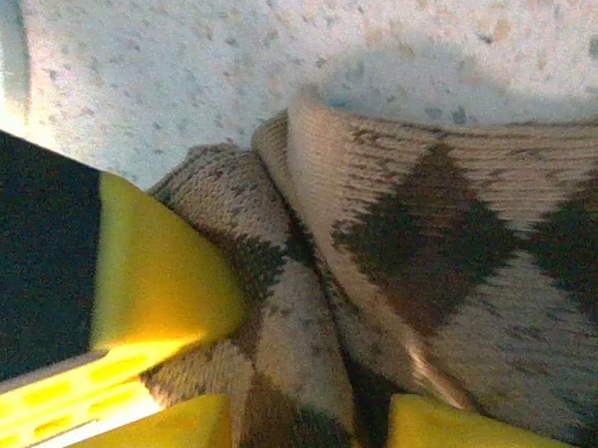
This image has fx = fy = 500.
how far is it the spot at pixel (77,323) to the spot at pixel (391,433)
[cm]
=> 5.7
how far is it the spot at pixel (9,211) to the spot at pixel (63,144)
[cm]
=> 11.3
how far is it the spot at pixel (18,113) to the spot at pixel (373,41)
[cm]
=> 15.3
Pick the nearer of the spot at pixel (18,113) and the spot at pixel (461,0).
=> spot at pixel (461,0)
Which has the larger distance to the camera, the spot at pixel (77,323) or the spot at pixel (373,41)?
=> spot at pixel (373,41)
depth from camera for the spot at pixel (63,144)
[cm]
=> 18.8
